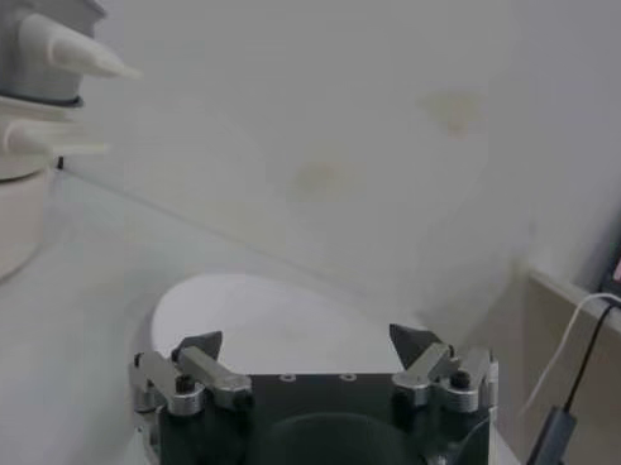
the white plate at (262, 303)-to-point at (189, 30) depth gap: 0.133 m
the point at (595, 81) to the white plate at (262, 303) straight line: 0.604 m
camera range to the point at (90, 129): 0.593 m
